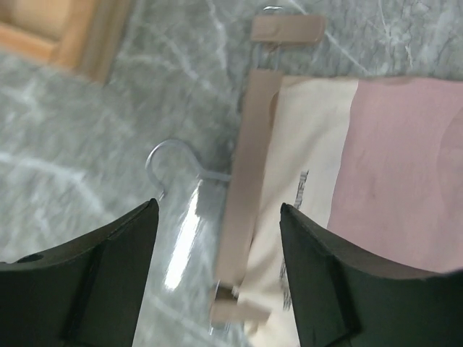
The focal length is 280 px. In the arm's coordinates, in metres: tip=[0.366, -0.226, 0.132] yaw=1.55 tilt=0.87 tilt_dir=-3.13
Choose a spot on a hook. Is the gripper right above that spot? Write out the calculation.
Hook: pixel (203, 173)
Going straight down, the gripper lands at: (230, 192)
Offset right in the picture ≈ -0.025 m
Offset up in the picture ≈ 0.017 m
Picture right, in the arm's axes = (cos(yaw), sin(yaw)) = (cos(1.55), sin(1.55)) = (0.021, 1.000)
Picture up, in the arm's axes = (-sin(yaw), cos(yaw)) = (-1.000, 0.021)
Move = offset right · picture right + offset up · picture up = -0.025 · (0.021, 1.000) + 0.017 · (-1.000, 0.021) = (-0.018, -0.025) m
Target = tip + move = (0.366, -0.226) + (-0.018, -0.025) = (0.348, -0.251) m
Distance to move = √((-0.018)² + (-0.025)²) = 0.031 m
Lined up (within 0.02 m)? 0.031 ≥ 0.02, so no
